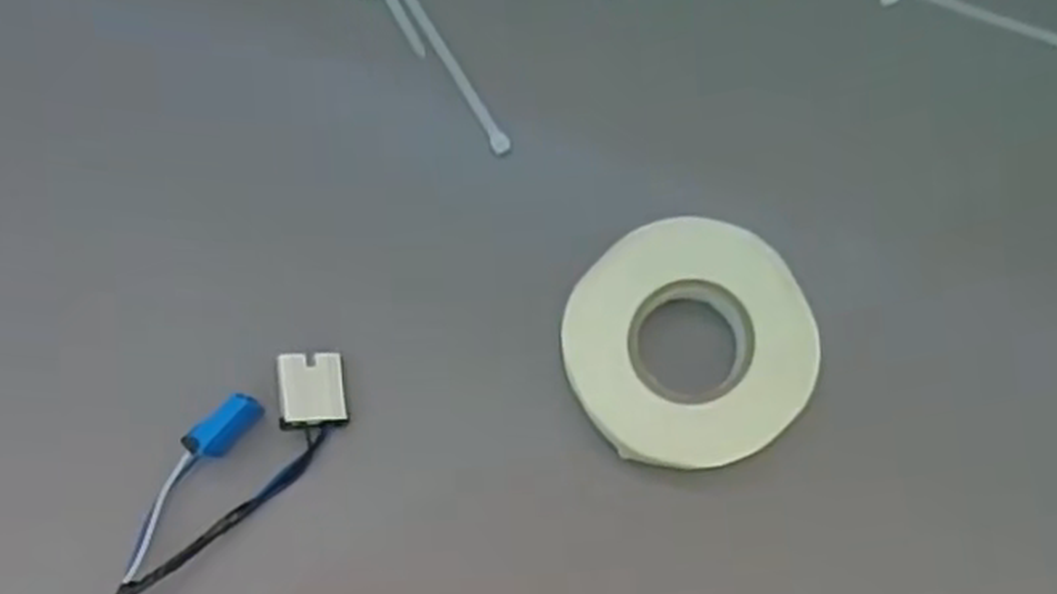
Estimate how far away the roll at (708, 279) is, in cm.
37.7
